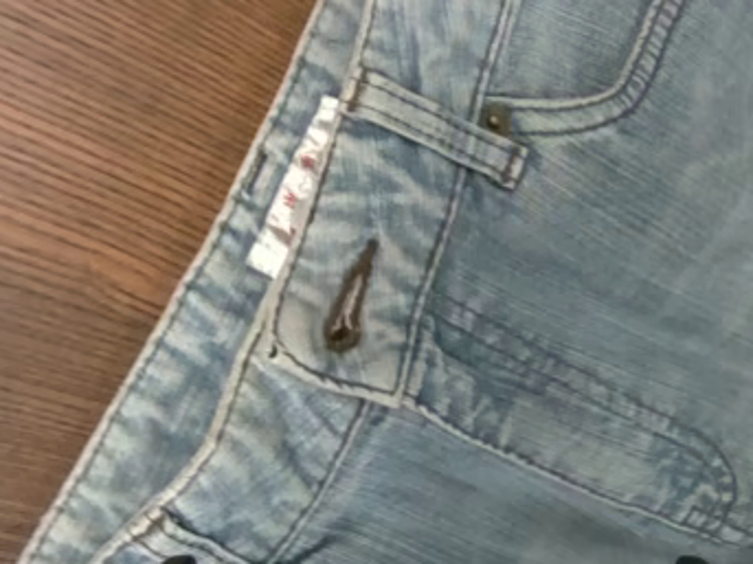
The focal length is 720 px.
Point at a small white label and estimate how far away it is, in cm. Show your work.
Position in the image: (297, 187)
Edge pixels: (262, 271), (335, 99)
Size in the image = sqrt((335 - 262)^2 + (271 - 99)^2) = 187 px
Real size: about 5.2 cm
Depth = focal length * real size / size in the image = 720 * 5.2 / 187 = 20.0 cm
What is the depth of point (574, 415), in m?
0.225
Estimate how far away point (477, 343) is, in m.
0.212
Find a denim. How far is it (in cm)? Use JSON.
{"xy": [751, 317], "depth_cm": 24.6}
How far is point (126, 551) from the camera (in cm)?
19.4
